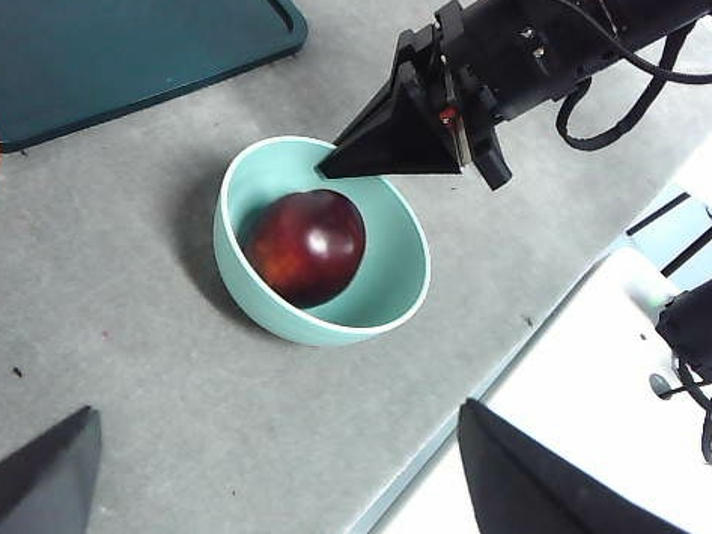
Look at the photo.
(1) Please identify whether the tray at (82, 12) or the red apple is farther from the gripper's fingertips. Return JSON.
Solution: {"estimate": "tray"}
(2) Does steering the gripper right carry it away from the bowl at (386, 294)? Return JSON.
Solution: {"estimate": false}
(3) The tray at (82, 12) remains still. In the picture, must the bowl at (386, 294) travel down or up to get to it? Return JSON.
Solution: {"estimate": "up"}
